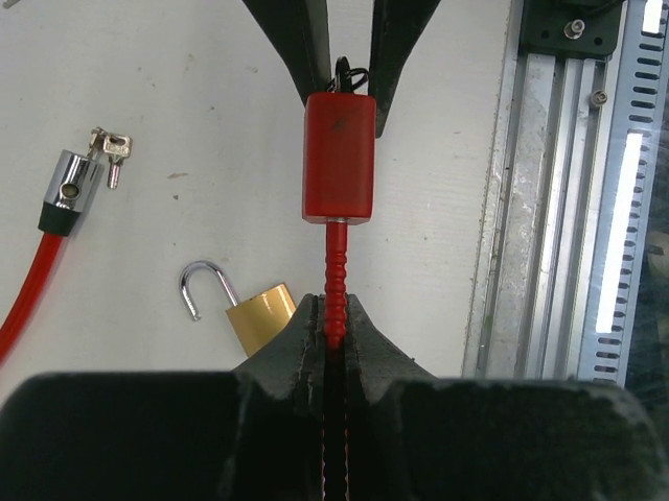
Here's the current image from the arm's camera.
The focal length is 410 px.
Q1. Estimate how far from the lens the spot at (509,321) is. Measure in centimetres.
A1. It's roughly 31.6 centimetres from the lens.

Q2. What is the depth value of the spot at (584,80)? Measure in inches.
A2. 12.3 inches or so.

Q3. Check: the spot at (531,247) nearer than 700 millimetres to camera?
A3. yes

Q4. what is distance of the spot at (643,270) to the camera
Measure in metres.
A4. Roughly 0.314 metres.

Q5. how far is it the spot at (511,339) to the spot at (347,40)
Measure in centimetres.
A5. ~26.2 centimetres

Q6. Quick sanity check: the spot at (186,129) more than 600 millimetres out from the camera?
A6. no

